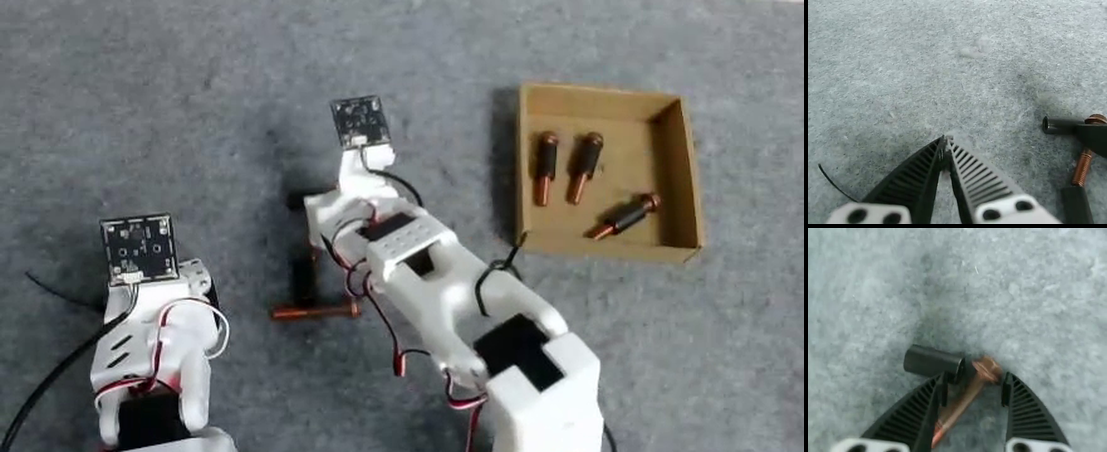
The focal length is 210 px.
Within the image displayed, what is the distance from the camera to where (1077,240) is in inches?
5.44

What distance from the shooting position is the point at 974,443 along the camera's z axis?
0.391 feet

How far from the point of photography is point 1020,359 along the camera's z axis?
4.95 inches

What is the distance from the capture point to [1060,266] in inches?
5.35

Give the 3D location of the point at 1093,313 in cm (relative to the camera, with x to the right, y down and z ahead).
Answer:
(7.7, -1.6, 12.4)

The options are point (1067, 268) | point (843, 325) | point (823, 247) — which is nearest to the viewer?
point (1067, 268)

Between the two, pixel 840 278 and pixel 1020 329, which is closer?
pixel 1020 329

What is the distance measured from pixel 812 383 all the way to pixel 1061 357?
0.170m

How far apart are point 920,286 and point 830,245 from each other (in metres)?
0.102

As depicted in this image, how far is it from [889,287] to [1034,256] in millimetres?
107

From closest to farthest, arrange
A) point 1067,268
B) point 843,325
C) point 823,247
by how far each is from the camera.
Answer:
point 1067,268 → point 843,325 → point 823,247

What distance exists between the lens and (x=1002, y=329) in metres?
0.133

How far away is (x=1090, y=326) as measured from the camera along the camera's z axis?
12.2 cm

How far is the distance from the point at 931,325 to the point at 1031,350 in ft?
0.221

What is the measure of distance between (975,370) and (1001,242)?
0.303 feet

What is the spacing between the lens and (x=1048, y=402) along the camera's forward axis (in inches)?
4.58

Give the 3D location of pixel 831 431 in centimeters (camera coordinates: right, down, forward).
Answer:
(-8.8, 6.1, 13.9)

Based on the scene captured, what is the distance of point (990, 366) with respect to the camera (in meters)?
0.118

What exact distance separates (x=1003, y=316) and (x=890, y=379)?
3.34 inches

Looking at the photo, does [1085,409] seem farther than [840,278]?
No

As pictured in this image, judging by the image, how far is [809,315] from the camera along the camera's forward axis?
169 millimetres

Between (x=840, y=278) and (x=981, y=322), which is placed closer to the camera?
(x=981, y=322)

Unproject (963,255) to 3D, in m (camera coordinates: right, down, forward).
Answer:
(0.000, -0.062, 0.154)
